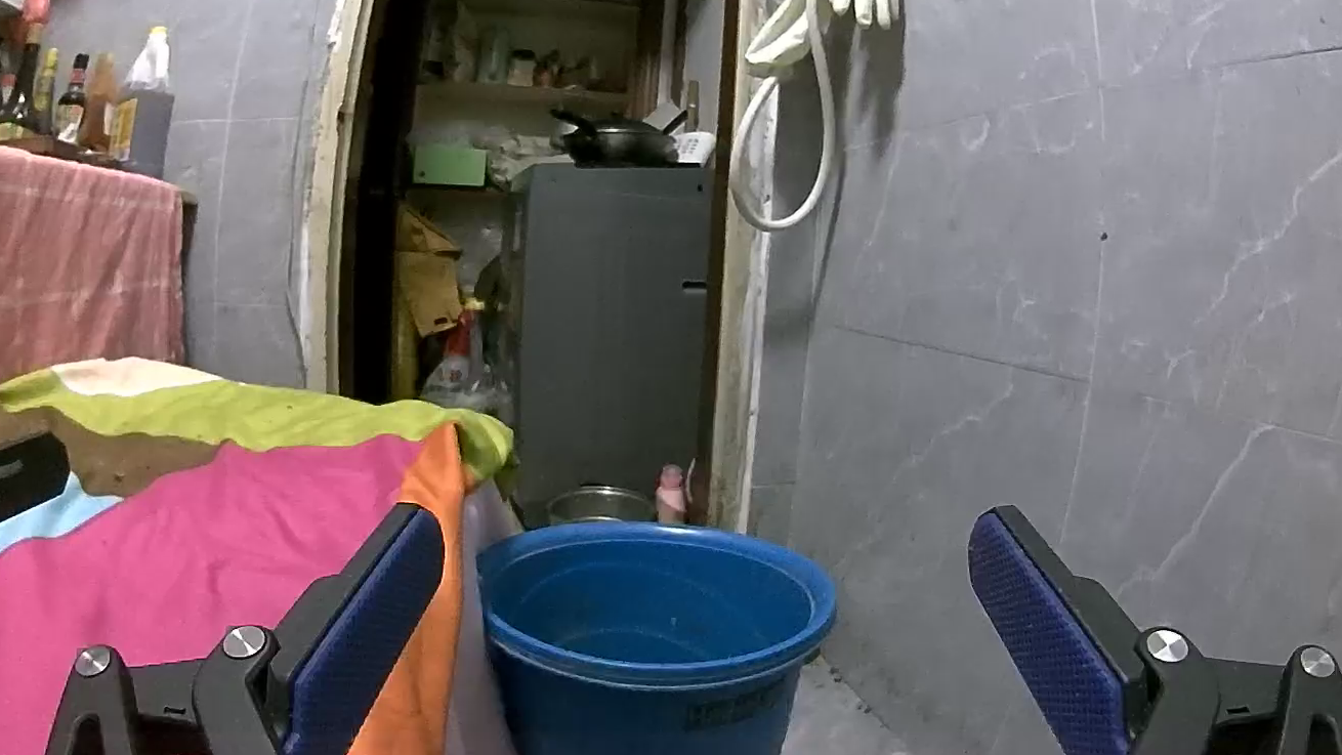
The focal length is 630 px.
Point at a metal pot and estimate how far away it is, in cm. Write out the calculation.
Position in the image: (615, 139)
Opposite edges: (565, 135), (674, 152)
Span in pixels = √((674 - 565)² + (152 - 135)²) = 110 px
True span ≈ 28.9 cm
Distance from the camera = focal length × true span / span in pixels = 630 × 28.9 / 110 = 165.5 cm
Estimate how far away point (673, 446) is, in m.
1.445
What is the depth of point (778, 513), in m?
1.122
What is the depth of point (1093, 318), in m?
0.523
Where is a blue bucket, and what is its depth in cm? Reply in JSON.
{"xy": [678, 726], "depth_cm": 31.3}
